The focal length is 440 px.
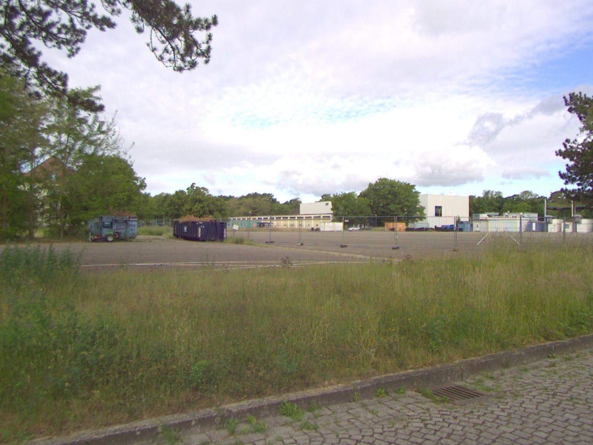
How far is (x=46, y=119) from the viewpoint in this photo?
2946cm

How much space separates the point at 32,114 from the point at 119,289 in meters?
25.2

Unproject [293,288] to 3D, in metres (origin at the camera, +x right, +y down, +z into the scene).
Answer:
(-0.06, 1.11, 7.73)

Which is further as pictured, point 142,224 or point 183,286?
point 142,224

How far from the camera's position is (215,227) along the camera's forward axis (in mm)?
35333

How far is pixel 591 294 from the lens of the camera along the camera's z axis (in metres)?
7.66

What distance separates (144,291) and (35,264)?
68.2 inches

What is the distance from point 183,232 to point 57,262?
29291 mm

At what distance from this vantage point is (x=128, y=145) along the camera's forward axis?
29571mm

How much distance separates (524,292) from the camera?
7.31m

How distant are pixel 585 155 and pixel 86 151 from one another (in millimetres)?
31711

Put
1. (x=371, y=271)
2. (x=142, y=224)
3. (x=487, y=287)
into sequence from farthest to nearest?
(x=142, y=224)
(x=371, y=271)
(x=487, y=287)

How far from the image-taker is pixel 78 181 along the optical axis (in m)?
26.3

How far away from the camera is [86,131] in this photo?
29.9 m

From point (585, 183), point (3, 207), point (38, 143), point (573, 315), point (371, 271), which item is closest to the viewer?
point (573, 315)

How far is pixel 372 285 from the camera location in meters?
8.44

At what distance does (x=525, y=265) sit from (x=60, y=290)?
9034mm

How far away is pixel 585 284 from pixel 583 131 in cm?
2149

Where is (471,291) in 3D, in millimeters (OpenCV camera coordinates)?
(2712, 1022, 7014)

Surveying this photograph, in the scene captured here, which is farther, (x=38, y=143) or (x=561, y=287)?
(x=38, y=143)

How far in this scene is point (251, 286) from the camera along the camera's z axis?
7.91 metres

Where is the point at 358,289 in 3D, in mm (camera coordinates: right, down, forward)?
(1102, 1157, 8018)

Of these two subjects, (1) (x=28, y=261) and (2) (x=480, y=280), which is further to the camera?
(2) (x=480, y=280)
